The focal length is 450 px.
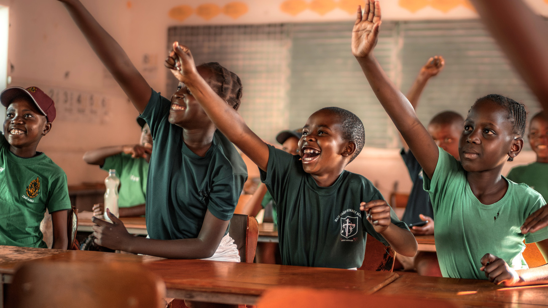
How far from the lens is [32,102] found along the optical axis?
2156 mm

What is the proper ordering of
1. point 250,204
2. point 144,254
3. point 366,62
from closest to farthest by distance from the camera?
point 366,62 < point 144,254 < point 250,204

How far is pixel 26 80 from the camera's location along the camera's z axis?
151 inches

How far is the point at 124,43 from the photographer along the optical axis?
17.5 ft

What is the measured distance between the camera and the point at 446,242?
1533 millimetres

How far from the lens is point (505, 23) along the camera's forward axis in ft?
0.87

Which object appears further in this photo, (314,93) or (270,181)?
(314,93)

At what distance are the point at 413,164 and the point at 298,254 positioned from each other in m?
1.78

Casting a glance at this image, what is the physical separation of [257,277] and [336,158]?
66 cm

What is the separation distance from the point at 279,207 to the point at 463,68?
3636mm

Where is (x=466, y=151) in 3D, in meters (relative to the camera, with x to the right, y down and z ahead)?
(0.65, -0.01, 1.51)

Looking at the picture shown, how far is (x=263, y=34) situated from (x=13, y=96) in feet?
10.9

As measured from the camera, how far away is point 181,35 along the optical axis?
5.27m

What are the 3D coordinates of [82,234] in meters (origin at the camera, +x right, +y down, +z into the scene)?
(-1.34, 0.56, 3.12)

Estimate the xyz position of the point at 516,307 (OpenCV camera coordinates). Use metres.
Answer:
(0.54, 0.35, 1.00)

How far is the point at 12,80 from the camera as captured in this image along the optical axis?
371 cm

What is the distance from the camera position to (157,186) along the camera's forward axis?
5.73ft

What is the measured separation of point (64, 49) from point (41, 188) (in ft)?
8.89

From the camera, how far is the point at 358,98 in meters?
4.83

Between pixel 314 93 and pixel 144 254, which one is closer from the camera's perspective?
pixel 144 254

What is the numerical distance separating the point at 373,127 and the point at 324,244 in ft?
11.1

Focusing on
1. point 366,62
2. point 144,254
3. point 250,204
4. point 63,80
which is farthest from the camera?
point 63,80

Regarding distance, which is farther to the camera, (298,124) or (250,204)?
(298,124)
